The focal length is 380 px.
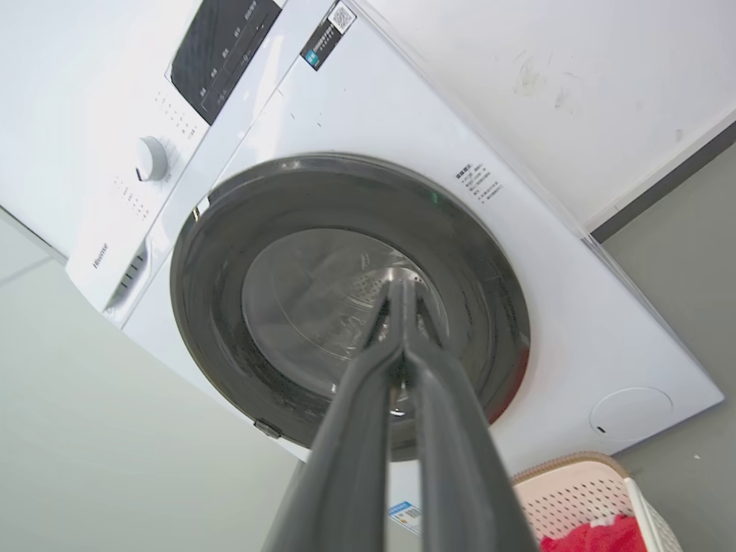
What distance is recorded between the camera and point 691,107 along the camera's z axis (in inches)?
31.20

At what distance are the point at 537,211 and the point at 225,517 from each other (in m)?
1.325

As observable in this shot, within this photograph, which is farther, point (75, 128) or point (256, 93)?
point (75, 128)

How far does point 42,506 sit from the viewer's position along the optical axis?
0.943 m

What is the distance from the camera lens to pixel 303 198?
0.430 m

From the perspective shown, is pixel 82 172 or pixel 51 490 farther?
pixel 82 172

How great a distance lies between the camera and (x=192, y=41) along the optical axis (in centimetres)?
41.7

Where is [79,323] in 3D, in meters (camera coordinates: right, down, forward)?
(-0.917, 0.152, 1.259)

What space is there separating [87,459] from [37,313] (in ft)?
1.529

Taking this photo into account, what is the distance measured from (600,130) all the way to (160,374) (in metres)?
1.514

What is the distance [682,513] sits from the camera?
1.511 feet

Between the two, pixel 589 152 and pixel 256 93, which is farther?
pixel 589 152

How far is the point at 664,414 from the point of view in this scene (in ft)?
1.663

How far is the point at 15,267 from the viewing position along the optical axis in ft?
4.010

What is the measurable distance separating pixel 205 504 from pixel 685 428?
1.285 metres

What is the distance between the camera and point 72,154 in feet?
3.845

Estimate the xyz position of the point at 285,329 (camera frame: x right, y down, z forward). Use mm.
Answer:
(-131, 84, 616)
